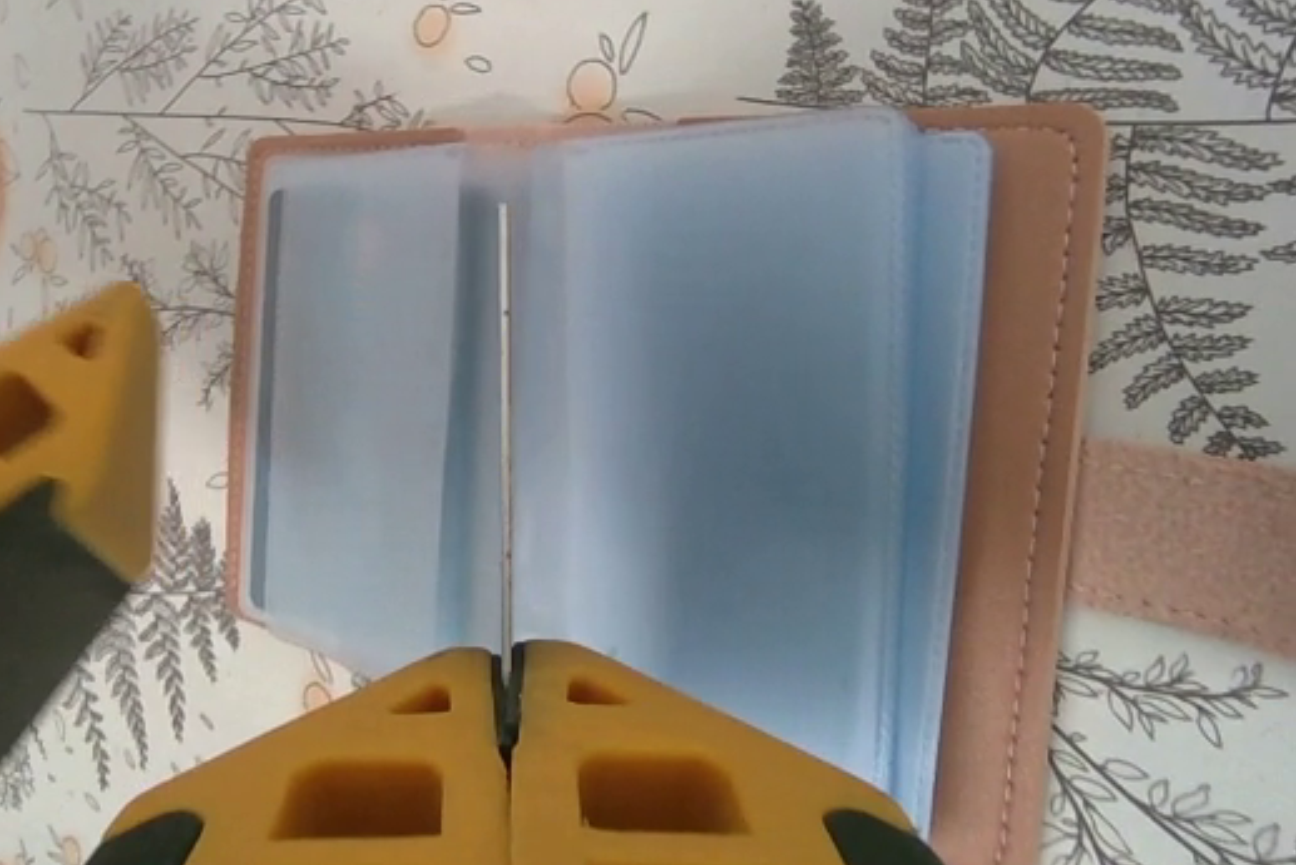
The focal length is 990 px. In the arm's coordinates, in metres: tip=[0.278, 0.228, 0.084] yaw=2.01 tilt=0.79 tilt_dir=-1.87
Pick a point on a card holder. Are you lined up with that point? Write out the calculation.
Card holder: at (728, 467)
Spot straight below the gripper: (759, 589)
Offset right in the picture ≈ -0.004 m
Offset up in the picture ≈ 0.017 m
Picture right, in the arm's axes = (cos(yaw), sin(yaw)) = (cos(2.01), sin(2.01)) = (-0.425, 0.905)
Picture up, in the arm's axes = (-sin(yaw), cos(yaw)) = (-0.905, -0.425)
Move = offset right × picture right + offset up × picture up = -0.004 × (-0.425, 0.905) + 0.017 × (-0.905, -0.425) = (-0.014, -0.011) m
Goal = tip + move = (0.278, 0.228) + (-0.014, -0.011) = (0.264, 0.217) m
Length of the move = √((-0.014)² + (-0.011)²) = 0.018 m
Lined up (within 0.02 m)? 0.018 < 0.02, so yes
